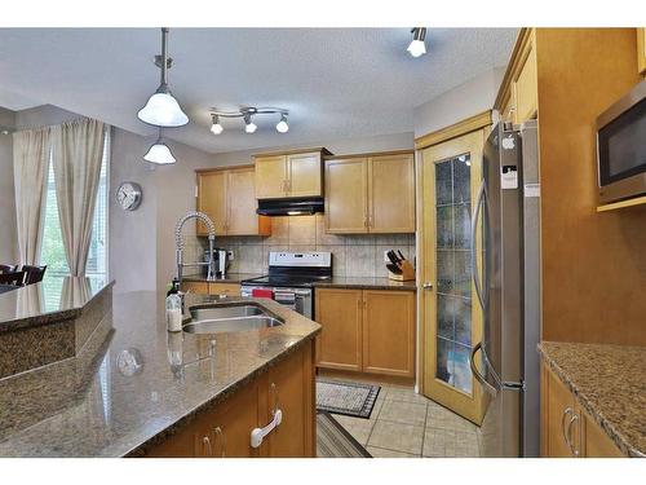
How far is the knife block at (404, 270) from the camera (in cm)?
339.3
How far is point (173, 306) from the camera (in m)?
1.47
